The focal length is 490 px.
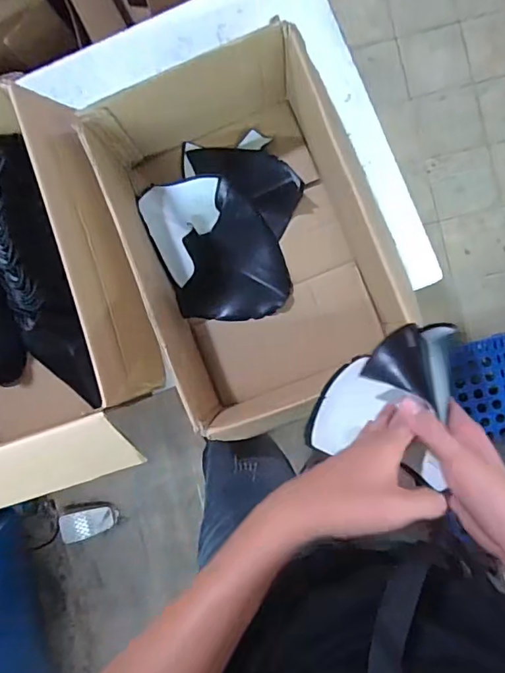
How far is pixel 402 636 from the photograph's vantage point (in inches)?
13.73

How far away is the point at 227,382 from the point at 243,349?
0.06m

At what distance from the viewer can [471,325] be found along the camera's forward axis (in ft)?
5.21

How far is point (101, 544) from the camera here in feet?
4.62

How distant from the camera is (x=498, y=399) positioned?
1.45m

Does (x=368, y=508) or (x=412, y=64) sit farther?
(x=412, y=64)

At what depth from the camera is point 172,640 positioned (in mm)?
344

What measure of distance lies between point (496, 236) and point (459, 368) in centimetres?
43.5

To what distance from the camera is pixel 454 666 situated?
0.35m

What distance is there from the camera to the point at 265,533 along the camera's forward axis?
380mm

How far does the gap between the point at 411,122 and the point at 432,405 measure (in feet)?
4.41

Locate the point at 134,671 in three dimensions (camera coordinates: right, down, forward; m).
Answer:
(-0.081, 0.232, 0.341)

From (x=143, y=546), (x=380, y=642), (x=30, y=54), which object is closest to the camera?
(x=380, y=642)

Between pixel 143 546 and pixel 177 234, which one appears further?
pixel 143 546

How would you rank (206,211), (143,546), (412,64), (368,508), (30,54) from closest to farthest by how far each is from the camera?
(368,508) < (206,211) < (30,54) < (143,546) < (412,64)

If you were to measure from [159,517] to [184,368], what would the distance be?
0.89 metres

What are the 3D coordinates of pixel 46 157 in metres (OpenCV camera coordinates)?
(-0.276, -0.240, 0.661)

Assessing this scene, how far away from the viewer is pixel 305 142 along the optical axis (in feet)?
2.66

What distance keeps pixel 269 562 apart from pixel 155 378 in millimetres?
423

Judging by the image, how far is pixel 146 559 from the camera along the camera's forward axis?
1.40m

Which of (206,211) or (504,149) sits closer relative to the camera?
(206,211)

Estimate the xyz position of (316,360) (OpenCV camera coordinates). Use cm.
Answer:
(10.7, 4.1, 83.1)

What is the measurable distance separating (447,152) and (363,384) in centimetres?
127.8
